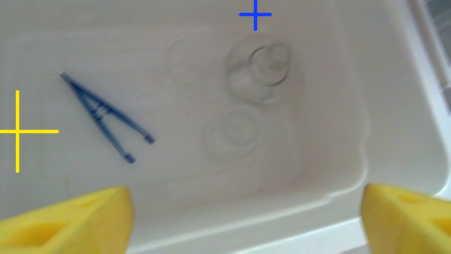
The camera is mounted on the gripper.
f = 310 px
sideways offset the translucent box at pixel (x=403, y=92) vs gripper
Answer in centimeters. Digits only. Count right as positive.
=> 10.6
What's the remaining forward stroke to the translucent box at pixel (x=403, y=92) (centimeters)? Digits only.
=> 11.1
